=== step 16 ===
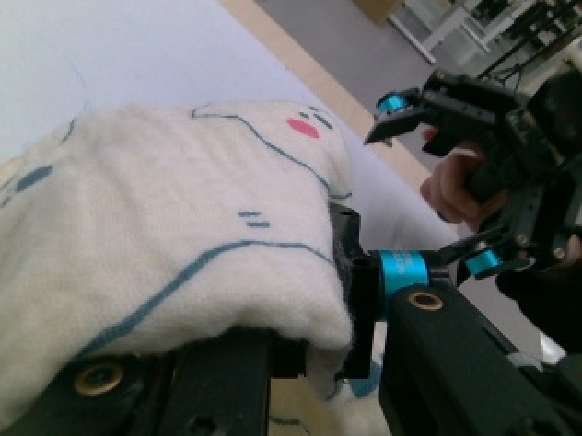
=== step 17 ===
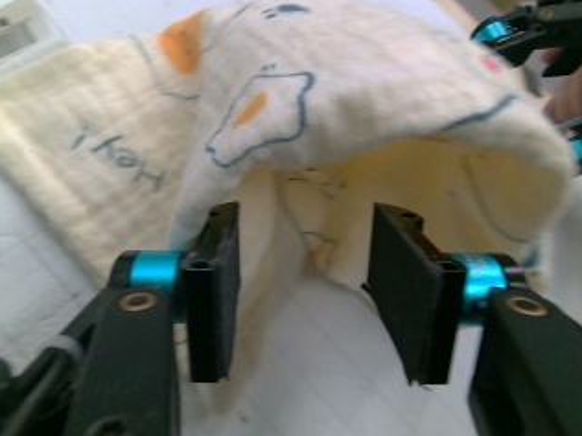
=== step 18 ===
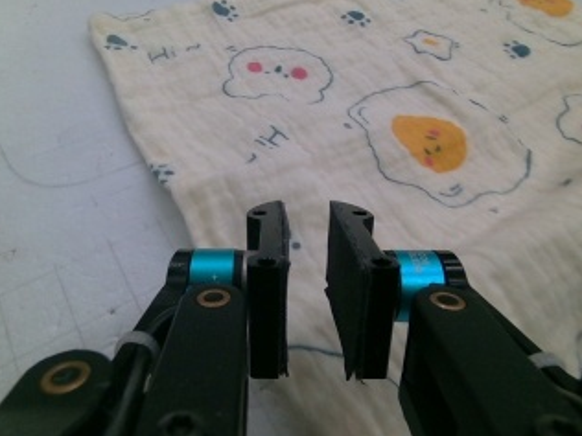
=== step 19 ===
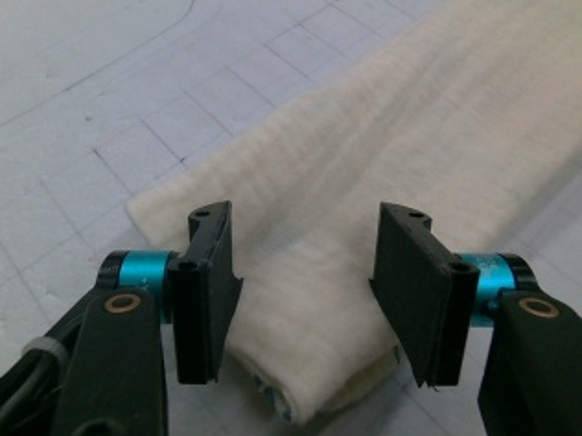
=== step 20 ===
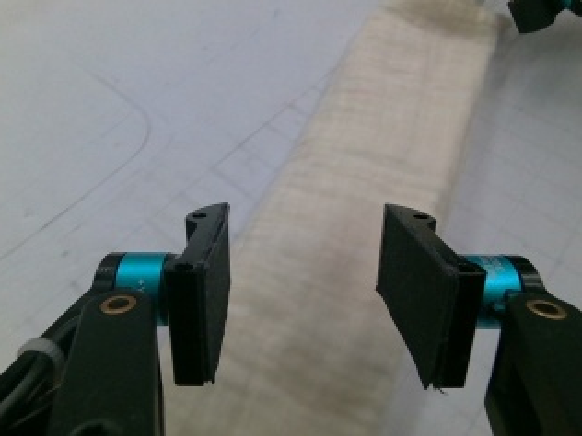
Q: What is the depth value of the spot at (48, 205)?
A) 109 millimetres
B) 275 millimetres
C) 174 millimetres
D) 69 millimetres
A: C
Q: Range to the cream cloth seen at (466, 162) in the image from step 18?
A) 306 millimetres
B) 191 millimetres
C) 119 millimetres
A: B
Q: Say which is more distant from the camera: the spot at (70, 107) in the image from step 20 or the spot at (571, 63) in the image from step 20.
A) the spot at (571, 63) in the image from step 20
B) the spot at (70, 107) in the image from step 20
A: A
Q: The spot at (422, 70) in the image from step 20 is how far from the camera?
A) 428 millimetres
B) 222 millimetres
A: B
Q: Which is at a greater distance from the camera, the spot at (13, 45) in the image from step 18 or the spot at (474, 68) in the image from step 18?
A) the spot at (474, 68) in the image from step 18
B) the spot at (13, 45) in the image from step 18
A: A
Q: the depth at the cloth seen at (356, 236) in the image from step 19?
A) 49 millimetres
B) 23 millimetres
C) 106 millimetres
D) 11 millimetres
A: C
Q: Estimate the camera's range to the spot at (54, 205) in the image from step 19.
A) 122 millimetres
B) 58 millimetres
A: A
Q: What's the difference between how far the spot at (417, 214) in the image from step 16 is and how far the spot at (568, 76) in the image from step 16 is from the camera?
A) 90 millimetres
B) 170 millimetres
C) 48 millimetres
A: B
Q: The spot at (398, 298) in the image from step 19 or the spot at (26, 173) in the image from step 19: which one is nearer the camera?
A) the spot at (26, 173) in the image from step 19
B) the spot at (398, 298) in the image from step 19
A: B
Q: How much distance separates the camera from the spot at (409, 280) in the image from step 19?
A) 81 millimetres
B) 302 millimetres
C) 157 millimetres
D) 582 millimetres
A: A
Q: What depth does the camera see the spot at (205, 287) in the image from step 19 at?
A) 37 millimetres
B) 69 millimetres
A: B
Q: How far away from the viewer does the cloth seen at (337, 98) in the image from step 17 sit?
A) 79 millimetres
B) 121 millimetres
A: A
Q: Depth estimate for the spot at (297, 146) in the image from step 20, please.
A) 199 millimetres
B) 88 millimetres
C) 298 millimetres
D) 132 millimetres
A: A
